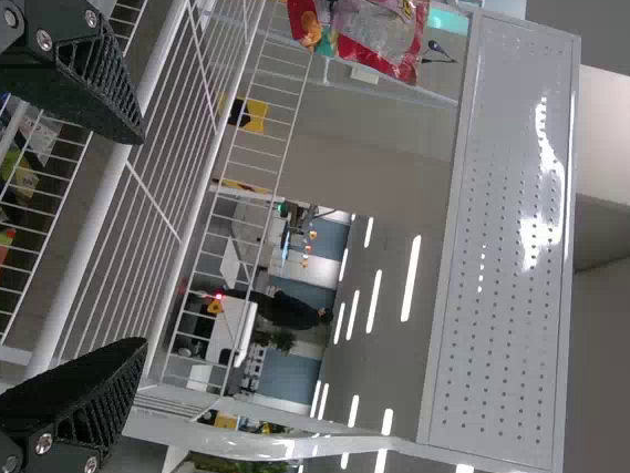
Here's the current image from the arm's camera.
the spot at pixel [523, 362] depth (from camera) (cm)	57.4
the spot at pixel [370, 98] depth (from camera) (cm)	184.0
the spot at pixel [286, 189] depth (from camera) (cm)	239.6
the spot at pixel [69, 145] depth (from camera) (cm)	61.2
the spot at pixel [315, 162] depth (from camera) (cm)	202.0
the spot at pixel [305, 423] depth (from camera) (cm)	52.1
